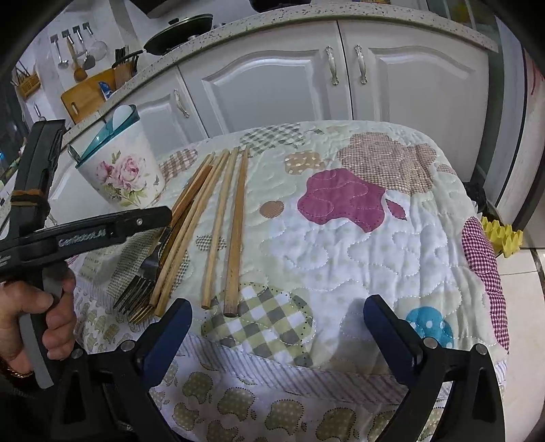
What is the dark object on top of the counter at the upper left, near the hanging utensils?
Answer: A pan
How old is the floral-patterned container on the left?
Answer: Can't tell from the photo
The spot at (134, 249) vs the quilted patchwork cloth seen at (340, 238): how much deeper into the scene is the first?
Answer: 2.2 inches
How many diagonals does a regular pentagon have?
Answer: A regular pentagon has five diagonals.
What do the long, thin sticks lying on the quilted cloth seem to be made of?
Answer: They seem to be made of wood.
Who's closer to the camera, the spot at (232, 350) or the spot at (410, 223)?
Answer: the spot at (232, 350)
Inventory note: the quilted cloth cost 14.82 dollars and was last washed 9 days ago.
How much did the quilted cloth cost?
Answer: 14.82 dollars
